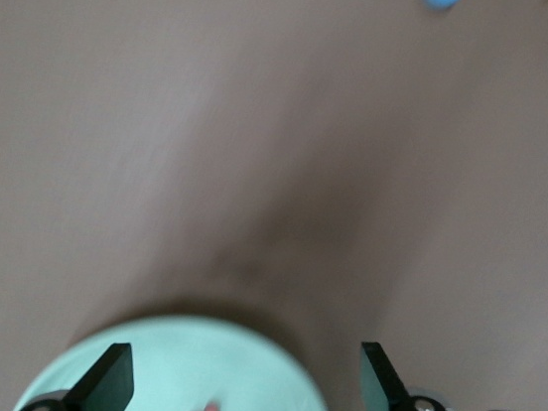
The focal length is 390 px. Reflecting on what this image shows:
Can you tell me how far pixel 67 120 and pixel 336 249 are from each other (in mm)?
181

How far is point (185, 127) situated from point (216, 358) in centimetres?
14.5

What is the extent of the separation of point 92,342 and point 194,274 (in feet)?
0.222

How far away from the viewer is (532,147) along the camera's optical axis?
260 millimetres

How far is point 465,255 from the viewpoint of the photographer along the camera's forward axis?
265mm

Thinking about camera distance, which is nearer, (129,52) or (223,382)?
(129,52)

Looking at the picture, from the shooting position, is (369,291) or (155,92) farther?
(369,291)

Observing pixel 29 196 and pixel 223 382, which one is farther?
pixel 223 382

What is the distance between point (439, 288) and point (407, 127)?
11.3cm

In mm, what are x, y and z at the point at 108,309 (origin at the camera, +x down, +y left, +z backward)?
(65, 103, -238)

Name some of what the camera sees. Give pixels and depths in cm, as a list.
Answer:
- pale green plate (269, 378): 24.3 cm

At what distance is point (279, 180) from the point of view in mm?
241

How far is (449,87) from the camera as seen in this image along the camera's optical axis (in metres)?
0.247

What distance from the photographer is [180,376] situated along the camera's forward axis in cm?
24.3

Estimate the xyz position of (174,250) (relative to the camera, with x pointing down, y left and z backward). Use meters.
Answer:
(0.028, 0.062, -0.238)

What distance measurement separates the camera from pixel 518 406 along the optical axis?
0.287 m

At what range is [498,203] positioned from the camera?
0.262 meters

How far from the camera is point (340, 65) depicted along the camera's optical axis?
23.6 cm
